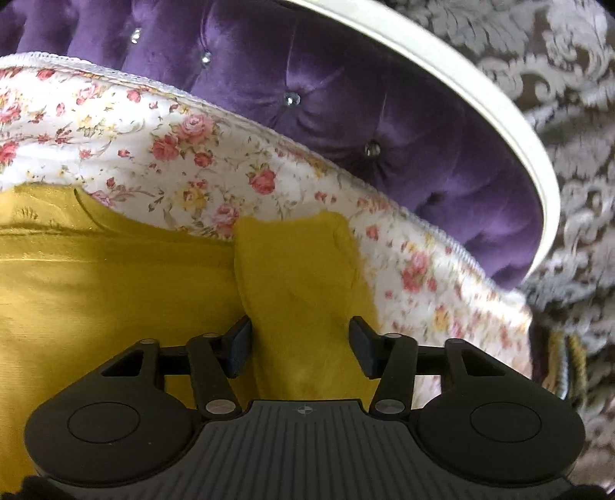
Q: Determine whether the garment at pixel x=115, y=289 is located at a distance greater than 20 centimeters from the camera. (yes/no)
A: No.
Q: How far away does the floral cover at pixel x=173, y=154 sit from the point where this was shot?
A: Roughly 19.8 centimeters.
Q: How far does the camera sit from pixel x=152, y=62?
A: Roughly 21.8 centimeters.
